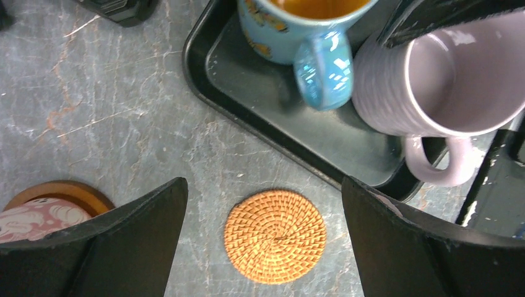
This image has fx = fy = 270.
hand lateral shift for the brown coaster at (274, 230):
Right 10 mm
forward gap from the gripper tips along the approach axis to the brown coaster at (274, 230):
23 mm
